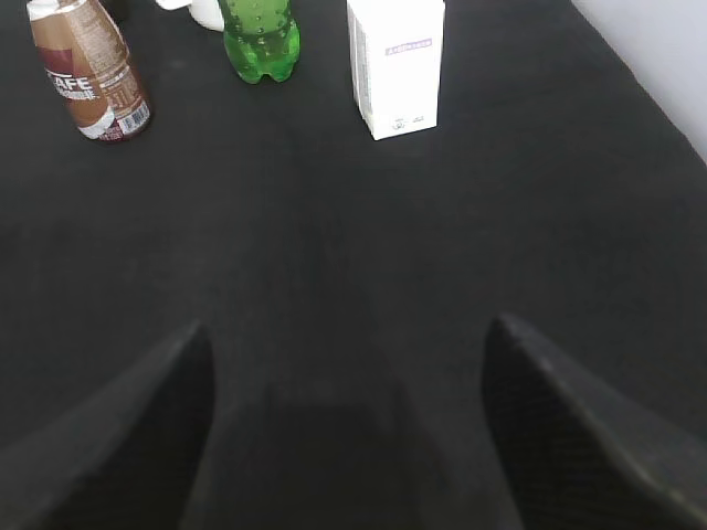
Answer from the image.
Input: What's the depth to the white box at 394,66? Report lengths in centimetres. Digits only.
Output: 34.0
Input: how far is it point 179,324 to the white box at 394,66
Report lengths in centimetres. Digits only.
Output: 20.2
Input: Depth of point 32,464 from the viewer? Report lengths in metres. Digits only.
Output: 0.066
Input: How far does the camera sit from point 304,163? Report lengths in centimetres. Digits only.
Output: 37.3
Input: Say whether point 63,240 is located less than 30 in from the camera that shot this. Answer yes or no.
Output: Yes
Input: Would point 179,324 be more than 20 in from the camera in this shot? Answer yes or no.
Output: No
